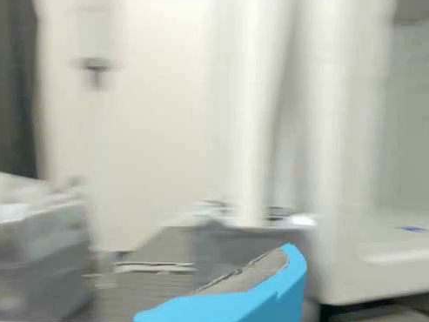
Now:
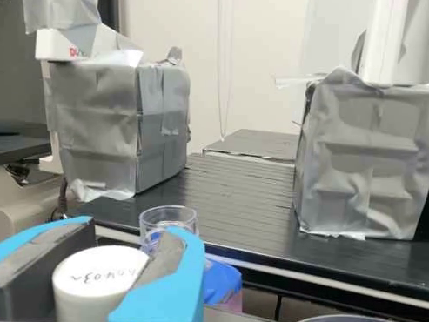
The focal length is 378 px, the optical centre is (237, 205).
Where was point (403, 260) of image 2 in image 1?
out of view
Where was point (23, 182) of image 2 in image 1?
out of view
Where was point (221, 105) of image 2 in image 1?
[145, 200]
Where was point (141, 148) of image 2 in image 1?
[26, 299]
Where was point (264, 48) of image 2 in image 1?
[181, 145]
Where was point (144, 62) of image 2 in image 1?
[27, 212]
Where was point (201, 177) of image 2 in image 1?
[105, 308]
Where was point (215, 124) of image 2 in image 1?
[141, 219]
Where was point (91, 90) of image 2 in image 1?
out of view
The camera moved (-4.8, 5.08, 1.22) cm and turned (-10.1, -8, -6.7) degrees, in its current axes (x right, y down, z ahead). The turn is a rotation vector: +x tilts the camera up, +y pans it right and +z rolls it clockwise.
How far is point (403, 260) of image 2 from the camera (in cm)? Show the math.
Match in image 1: out of view, so can't triangulate
Depth ≈ 25.7 cm
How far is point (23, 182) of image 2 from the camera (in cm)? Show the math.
Match in image 1: out of view, so can't triangulate
Depth ≈ 40.5 cm
